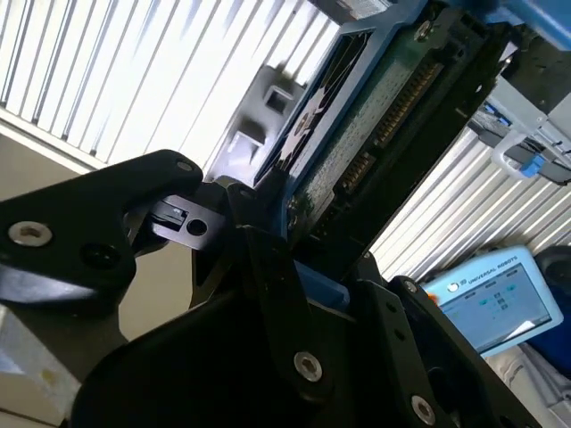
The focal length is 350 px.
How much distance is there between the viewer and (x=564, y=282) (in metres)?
0.55

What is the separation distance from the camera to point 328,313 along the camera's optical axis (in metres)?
0.10

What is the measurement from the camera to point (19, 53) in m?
0.44

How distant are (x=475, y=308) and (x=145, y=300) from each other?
149.5 cm

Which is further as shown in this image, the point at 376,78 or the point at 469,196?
the point at 469,196

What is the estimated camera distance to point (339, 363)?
8.2 centimetres

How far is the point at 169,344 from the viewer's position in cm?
6.6

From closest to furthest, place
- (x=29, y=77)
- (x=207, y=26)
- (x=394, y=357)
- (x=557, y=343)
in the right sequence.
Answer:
(x=394, y=357) < (x=207, y=26) < (x=29, y=77) < (x=557, y=343)

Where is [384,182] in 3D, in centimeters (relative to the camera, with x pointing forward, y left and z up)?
(10.9, -3.1, 0.9)

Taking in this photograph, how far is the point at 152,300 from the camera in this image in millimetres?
1689

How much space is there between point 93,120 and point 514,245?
642 mm

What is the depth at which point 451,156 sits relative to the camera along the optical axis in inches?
19.43

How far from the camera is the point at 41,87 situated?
45.7 cm

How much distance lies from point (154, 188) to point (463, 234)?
566mm

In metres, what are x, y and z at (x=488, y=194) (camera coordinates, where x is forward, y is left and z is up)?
(0.526, -0.307, 0.026)

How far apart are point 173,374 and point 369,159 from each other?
0.262ft

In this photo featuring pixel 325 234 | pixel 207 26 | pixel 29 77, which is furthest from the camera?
pixel 29 77

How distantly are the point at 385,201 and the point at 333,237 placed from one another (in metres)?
0.02

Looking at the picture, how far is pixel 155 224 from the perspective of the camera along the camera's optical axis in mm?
108

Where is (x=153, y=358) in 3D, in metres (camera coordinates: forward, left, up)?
(0.062, 0.023, -0.026)

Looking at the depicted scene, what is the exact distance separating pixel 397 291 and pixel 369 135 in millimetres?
53

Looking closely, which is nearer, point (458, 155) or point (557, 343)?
point (458, 155)
